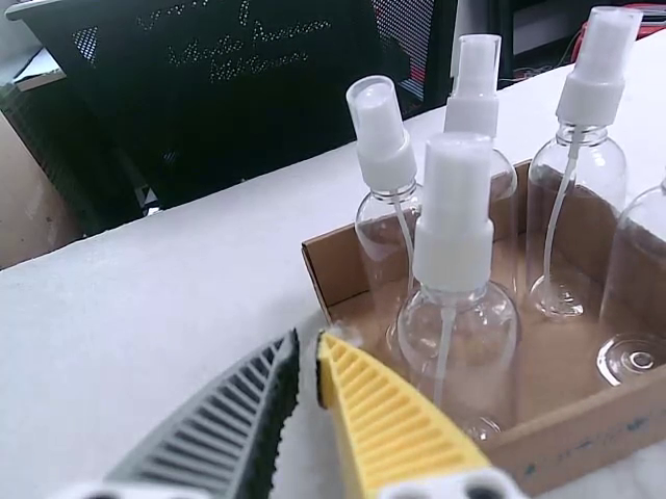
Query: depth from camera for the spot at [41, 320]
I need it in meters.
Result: I'd estimate 0.311m.
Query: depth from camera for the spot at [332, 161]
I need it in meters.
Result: I'd estimate 0.382m.
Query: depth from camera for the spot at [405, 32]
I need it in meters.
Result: I'd estimate 0.506m.
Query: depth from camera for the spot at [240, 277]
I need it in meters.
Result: I'd estimate 0.306m.
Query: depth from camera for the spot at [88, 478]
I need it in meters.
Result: I'd estimate 0.227m.
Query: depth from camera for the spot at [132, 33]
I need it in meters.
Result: I'd estimate 0.407m.
